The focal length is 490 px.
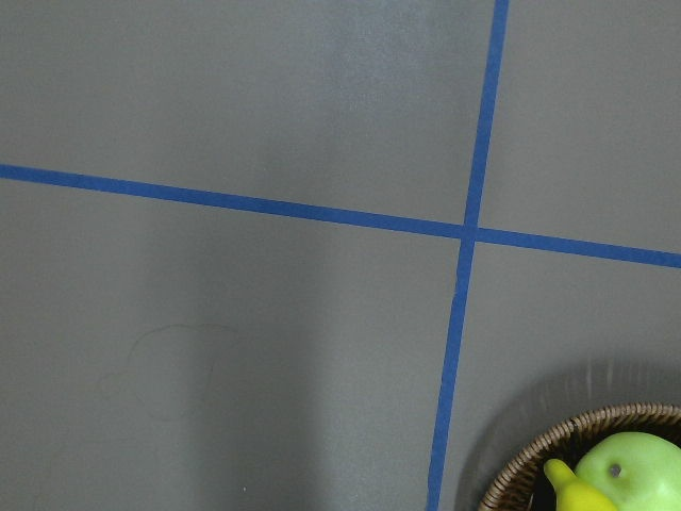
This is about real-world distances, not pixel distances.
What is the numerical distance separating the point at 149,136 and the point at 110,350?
15.7cm

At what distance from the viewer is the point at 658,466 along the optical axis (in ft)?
0.922

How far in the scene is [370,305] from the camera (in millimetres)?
349

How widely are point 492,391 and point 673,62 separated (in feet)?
0.867

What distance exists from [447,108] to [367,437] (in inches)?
9.45

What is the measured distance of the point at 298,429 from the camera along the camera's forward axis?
350mm

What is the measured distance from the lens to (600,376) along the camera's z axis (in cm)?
34.5

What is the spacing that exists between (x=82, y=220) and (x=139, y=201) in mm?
44

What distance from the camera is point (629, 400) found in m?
0.344

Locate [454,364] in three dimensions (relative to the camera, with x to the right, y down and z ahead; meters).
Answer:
(0.081, 0.078, 0.348)

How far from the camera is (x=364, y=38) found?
34.8cm

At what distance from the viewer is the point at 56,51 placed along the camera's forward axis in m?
0.354

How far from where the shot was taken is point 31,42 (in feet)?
1.162

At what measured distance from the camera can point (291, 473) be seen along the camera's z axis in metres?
0.351

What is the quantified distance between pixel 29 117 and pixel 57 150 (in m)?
0.032

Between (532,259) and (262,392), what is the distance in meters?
0.214

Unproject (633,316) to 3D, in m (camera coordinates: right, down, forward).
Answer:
(0.206, 0.044, 0.344)

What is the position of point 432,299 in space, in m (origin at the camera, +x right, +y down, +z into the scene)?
(0.065, 0.032, 0.348)
